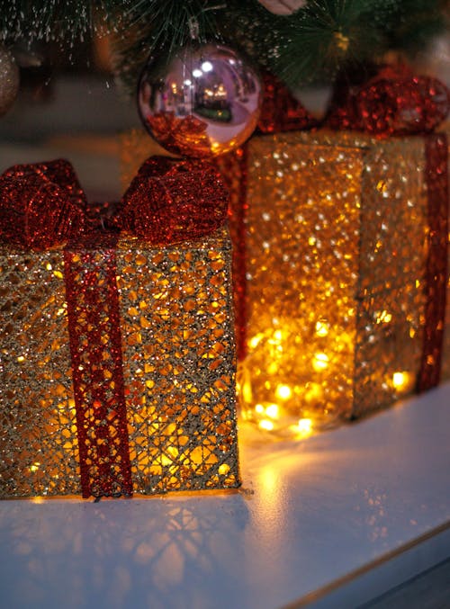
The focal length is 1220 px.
please estimate depth for the surface at (224, 448) Approx. 728 mm.
Looking at this photo, what's the depth of the rose gold ornament ball? Approx. 734 mm.
Given the surface at (121, 140) and the surface at (159, 273), return the one closer to the camera. The surface at (159, 273).
The surface at (162, 4) — depth? Approx. 753 mm.
Roughly how far is the surface at (224, 448) from the rose gold ornament ball at (200, 101) in the actual scene? Approx. 209 mm.
